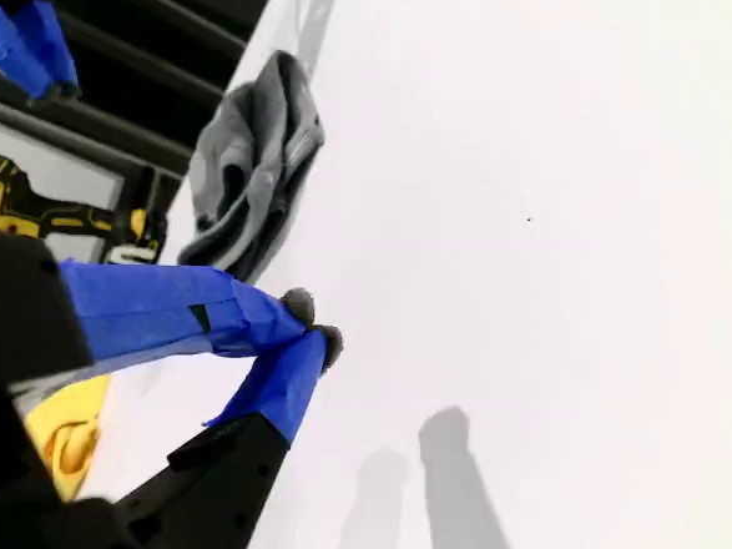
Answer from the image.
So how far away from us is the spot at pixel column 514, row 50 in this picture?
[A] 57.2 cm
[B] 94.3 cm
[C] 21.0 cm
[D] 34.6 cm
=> C
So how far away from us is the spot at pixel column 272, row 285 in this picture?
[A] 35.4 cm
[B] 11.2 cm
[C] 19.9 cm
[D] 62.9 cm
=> A
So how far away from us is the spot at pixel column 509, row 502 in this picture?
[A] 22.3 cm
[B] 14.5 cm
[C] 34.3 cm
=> B
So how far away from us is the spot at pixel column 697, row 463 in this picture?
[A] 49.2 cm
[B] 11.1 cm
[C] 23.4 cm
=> B
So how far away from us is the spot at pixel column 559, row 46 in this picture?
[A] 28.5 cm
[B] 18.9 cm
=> B
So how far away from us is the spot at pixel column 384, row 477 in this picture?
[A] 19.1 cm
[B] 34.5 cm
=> A
